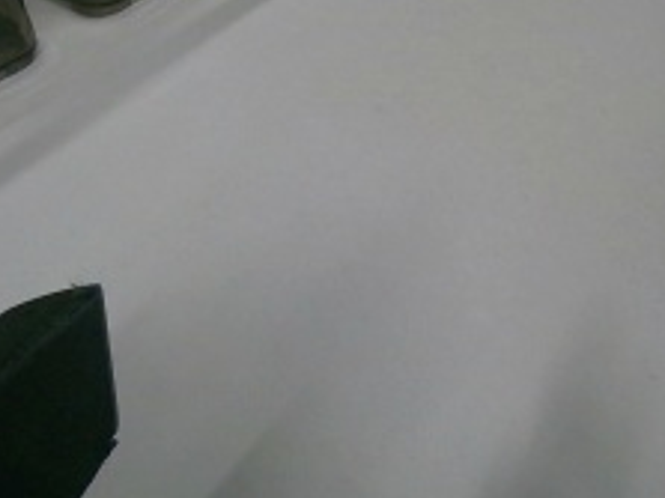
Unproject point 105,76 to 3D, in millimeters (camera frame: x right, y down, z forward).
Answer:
(-65, -50, 191)

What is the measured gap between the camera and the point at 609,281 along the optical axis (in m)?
0.154

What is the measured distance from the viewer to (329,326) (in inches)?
5.63

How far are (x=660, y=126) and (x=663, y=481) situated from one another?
113 millimetres

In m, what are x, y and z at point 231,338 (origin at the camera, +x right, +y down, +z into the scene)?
(-0.022, 0.019, 0.140)

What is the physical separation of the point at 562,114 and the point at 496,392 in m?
0.098

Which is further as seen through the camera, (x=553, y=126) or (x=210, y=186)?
(x=553, y=126)

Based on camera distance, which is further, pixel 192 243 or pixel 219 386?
pixel 192 243

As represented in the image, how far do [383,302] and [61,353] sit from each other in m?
0.083

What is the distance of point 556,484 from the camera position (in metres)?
0.123

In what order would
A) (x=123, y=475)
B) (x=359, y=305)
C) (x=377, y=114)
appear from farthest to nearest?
(x=377, y=114) > (x=359, y=305) > (x=123, y=475)

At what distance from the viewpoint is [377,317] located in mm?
145

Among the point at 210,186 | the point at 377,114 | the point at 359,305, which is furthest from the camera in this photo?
the point at 377,114

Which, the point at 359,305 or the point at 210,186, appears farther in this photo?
the point at 210,186

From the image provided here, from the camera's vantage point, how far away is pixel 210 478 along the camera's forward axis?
0.121 metres

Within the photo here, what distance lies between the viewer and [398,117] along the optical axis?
7.38 inches

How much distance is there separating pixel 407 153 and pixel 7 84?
0.113 metres

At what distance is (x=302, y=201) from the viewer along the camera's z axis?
0.165m

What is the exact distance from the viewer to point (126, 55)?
7.78 inches

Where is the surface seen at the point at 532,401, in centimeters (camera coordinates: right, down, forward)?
(4.2, 3.2, 13.4)

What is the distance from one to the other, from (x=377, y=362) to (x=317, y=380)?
1.3 cm

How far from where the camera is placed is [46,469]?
2.94 inches

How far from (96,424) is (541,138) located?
5.76 inches
